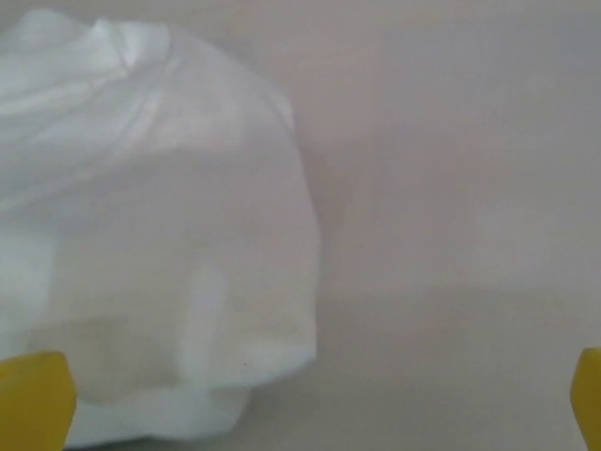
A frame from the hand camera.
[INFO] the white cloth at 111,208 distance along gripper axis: 5 centimeters
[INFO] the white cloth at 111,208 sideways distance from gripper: left: 6 centimeters
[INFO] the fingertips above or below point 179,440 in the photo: above
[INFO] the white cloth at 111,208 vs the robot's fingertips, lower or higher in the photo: higher
